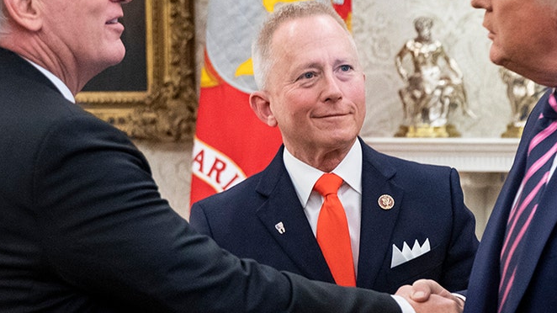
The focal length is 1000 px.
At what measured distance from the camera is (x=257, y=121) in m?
4.49

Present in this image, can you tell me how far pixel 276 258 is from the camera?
8.03ft

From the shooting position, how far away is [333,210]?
8.17 ft

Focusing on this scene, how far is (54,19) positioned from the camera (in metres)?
2.16

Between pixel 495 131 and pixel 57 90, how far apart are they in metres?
3.25

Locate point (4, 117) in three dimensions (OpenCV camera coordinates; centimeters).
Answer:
(-53, -8, 199)

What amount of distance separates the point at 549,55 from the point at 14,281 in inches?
45.4

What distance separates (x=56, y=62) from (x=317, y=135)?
2.31ft

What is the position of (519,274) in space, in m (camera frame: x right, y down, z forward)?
(0.46, 0.23, 1.89)

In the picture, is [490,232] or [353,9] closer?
[490,232]

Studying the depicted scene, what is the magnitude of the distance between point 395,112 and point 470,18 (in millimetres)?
607

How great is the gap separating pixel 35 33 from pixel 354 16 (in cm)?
307

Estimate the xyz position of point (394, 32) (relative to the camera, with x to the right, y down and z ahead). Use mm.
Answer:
(584, -627, 5023)

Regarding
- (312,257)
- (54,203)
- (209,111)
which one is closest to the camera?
(54,203)

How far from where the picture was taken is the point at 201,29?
520cm

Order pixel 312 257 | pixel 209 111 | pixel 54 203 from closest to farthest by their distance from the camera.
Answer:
pixel 54 203, pixel 312 257, pixel 209 111

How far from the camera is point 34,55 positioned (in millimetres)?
2165

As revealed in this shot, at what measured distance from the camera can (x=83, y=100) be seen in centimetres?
517

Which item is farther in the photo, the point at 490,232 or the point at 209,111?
the point at 209,111

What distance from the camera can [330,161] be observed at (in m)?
2.58

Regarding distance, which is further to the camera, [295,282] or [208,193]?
[208,193]

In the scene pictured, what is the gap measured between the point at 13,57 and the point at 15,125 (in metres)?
0.21

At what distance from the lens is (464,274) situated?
2.49m
